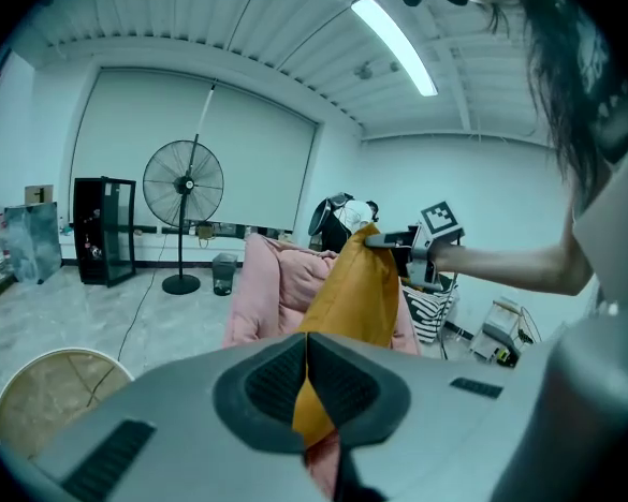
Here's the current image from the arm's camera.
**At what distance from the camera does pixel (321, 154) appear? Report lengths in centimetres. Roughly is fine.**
Depth: 245 cm.

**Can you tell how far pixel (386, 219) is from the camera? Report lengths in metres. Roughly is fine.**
Approximately 2.57 m.

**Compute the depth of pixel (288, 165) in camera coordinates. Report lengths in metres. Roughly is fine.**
Estimated at 2.40 m.

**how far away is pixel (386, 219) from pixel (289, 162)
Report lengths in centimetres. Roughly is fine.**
Roughly 185 cm.

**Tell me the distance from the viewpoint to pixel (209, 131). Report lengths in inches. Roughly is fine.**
I'd estimate 62 in.

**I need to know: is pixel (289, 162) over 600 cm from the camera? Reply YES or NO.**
NO

